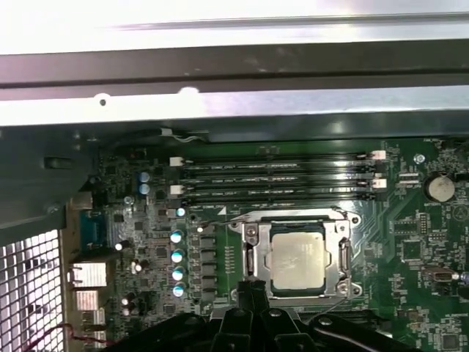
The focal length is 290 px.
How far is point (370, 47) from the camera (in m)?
0.075
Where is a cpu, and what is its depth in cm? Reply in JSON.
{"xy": [296, 256], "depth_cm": 22.2}
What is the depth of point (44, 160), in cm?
13.7
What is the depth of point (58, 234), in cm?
19.2
